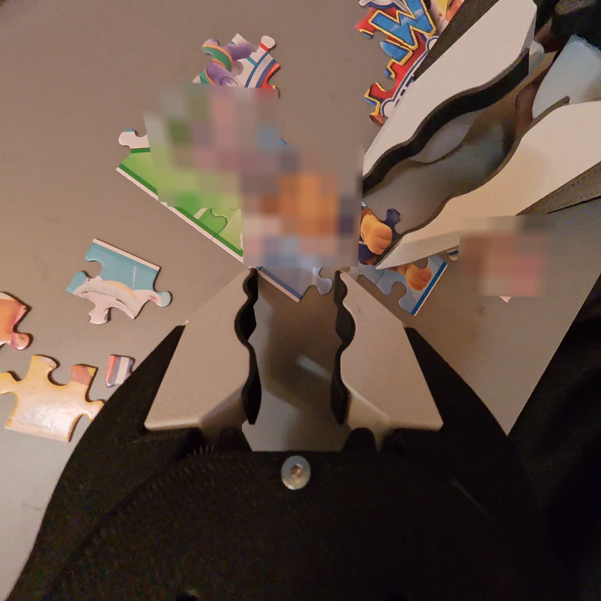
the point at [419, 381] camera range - 7.3 centimetres.
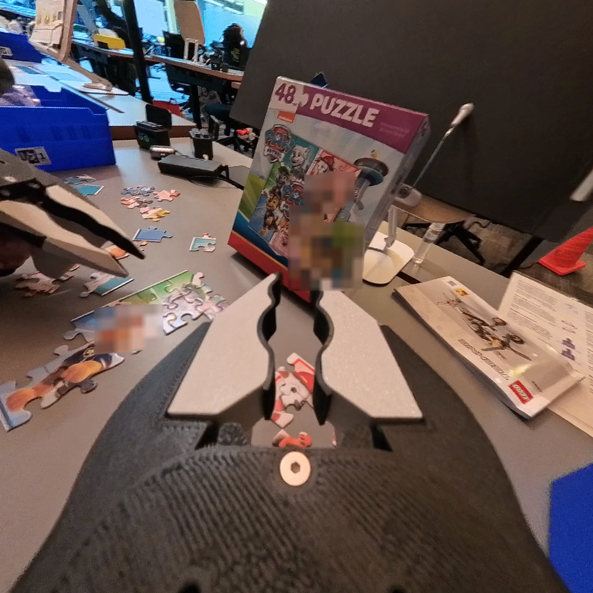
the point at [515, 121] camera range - 22.7 centimetres.
